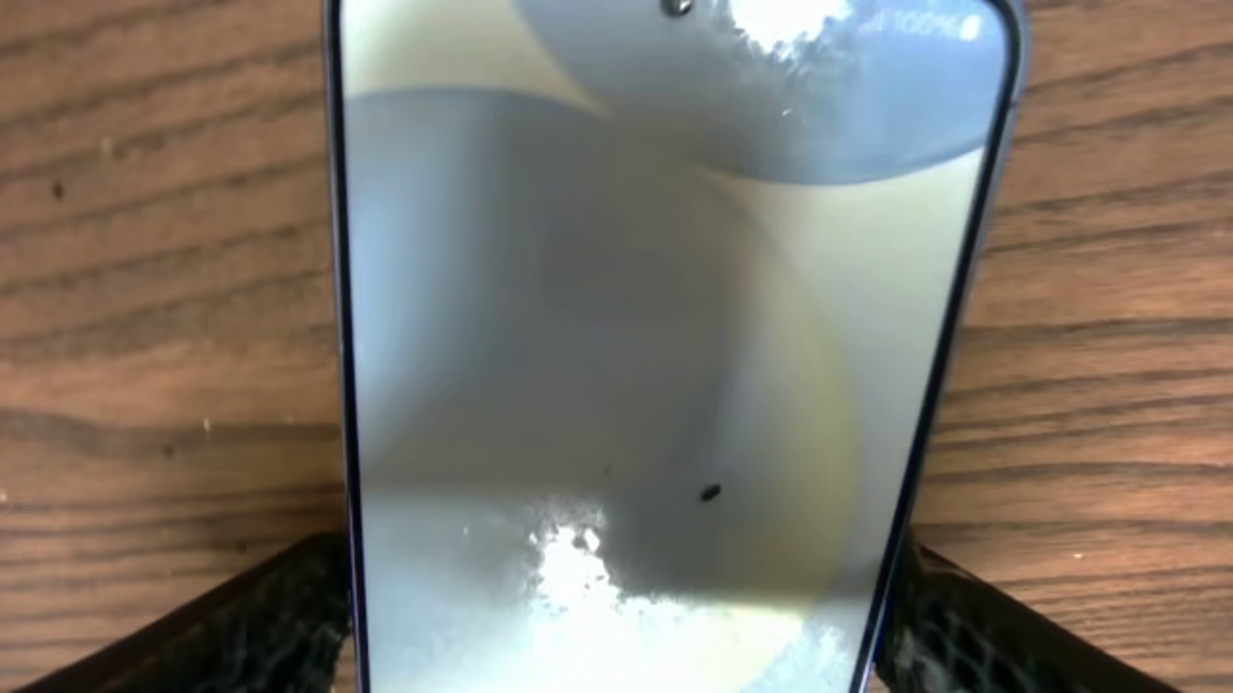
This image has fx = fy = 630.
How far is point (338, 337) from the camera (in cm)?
8.5
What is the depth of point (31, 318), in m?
0.085
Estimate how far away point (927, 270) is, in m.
0.075
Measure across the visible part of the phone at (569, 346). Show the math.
Physical size: about 7.6 cm
Edge pixels: (341, 346), (948, 346)
Size in pixels = 948 - 341 = 607 px
